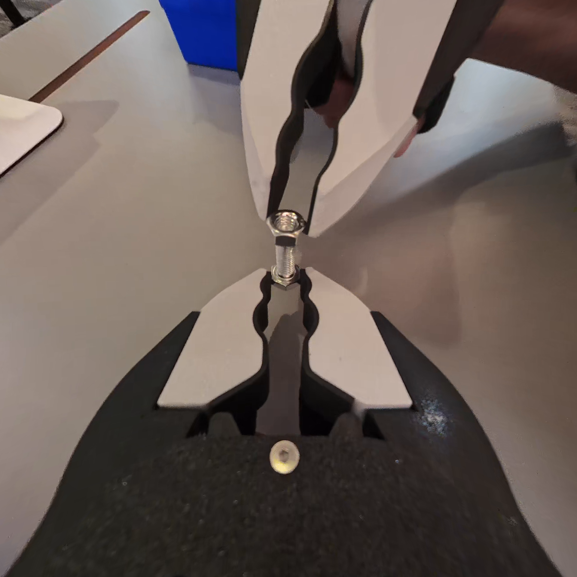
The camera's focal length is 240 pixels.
Query: Compare the depth of pixel x=362, y=576 and pixel x=42, y=136. Which is farther?
Result: pixel x=42, y=136
Query: Please tell me the depth of pixel x=83, y=42 as seen from the camera.
Result: approx. 35.3 cm
Query: Work out how far pixel x=402, y=169 is from the camera's viewpoint.
Result: approx. 23.3 cm
Query: Give me the range from the camera to pixel x=84, y=308.
Result: approx. 17.9 cm
Query: Range to pixel x=309, y=31?
Result: approx. 8.8 cm
